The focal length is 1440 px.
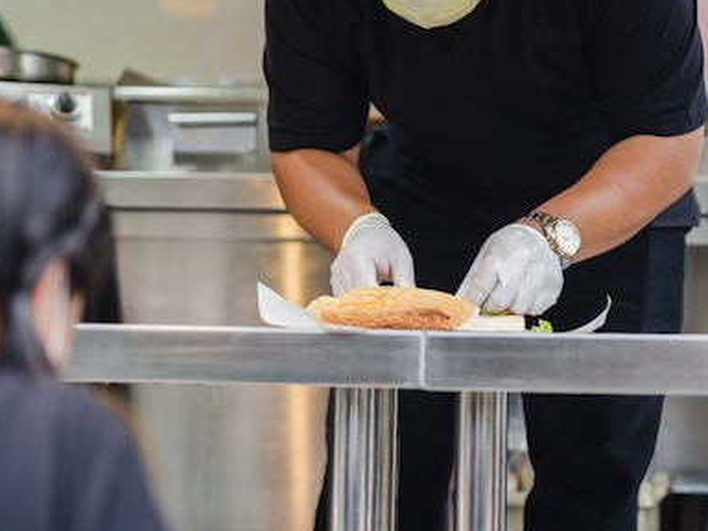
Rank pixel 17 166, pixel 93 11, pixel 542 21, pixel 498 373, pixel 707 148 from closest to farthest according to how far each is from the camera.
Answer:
pixel 17 166
pixel 498 373
pixel 542 21
pixel 707 148
pixel 93 11

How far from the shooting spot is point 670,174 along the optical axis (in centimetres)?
220

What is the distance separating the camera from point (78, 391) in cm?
96

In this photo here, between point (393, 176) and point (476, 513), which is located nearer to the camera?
point (476, 513)

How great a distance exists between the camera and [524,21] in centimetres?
219

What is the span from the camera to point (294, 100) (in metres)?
2.41

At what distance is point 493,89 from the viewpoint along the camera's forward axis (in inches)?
88.7

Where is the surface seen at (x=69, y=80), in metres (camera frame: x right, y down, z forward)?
(-0.70, -0.46, 3.62)

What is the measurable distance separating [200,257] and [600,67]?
124 cm

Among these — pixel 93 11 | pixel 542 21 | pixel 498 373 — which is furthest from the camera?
pixel 93 11

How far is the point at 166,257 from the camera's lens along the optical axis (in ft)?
10.5

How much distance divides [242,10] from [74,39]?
1.60 ft

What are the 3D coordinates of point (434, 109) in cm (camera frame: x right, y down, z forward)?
(13, -25, 230)

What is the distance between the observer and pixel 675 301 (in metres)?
2.38

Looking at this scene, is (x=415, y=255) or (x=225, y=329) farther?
(x=415, y=255)

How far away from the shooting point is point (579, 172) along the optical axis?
2346 mm

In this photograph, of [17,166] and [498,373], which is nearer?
[17,166]

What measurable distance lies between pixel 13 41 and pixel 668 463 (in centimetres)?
221

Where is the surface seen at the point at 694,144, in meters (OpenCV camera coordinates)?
(0.53, -0.19, 2.24)

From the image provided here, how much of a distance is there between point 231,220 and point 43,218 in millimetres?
2242

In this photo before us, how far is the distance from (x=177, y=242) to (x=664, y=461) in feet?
4.04

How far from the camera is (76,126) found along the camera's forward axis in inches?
132

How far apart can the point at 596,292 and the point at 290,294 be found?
39.2 inches
